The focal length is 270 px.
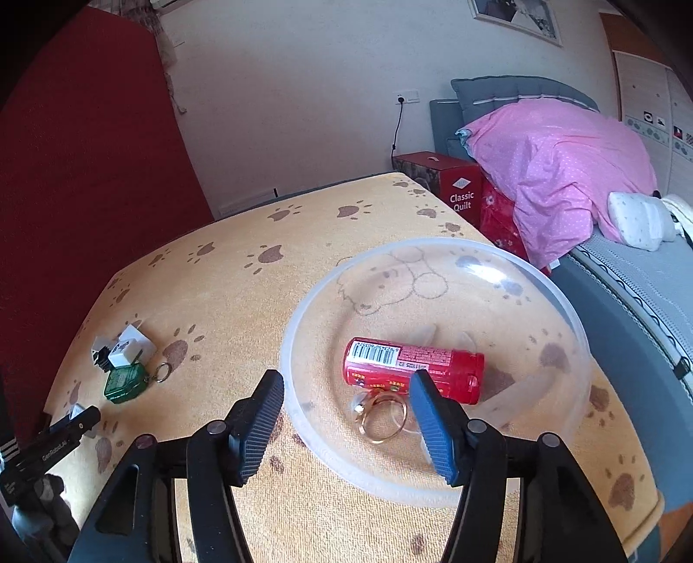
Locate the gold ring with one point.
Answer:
[383, 416]

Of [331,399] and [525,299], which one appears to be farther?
[525,299]

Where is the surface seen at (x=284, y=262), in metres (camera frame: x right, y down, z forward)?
(-0.080, -0.054, 0.327)

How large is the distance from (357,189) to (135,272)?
20.26 inches

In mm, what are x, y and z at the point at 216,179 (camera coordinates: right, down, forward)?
(-823, -792, 1396)

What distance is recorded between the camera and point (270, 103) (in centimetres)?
118.2

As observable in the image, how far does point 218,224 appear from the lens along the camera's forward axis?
1.649 feet

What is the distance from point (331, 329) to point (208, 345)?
131 mm

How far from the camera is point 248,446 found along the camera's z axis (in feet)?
0.230

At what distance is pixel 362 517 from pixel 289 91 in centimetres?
175.3

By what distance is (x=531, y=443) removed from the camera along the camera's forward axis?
0.065 metres

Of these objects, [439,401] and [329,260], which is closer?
[439,401]

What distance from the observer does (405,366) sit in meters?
0.158

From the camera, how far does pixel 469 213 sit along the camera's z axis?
1.260 metres

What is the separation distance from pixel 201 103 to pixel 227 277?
5.069 feet

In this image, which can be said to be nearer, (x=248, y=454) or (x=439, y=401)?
(x=248, y=454)

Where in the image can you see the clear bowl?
[576, 329]

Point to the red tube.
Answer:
(413, 367)

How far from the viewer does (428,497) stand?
97 mm

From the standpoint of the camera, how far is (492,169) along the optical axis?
1078 mm
